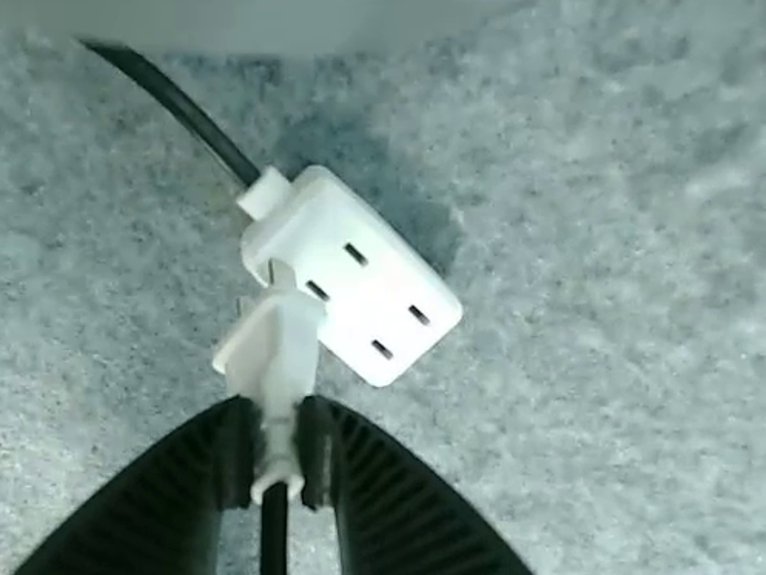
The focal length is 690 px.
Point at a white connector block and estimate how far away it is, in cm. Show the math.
Position in the image: (392, 307)
Opposite edges: (256, 185), (424, 353)
Apparent span = sqrt((424 - 256)^2 + (353 - 185)^2) = 238 px
True span: about 5.5 cm
Depth = focal length * true span / apparent span = 690 * 5.5 / 238 = 15.9 cm
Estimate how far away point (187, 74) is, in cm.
15.6
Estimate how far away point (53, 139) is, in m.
0.163
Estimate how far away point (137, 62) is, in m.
0.153
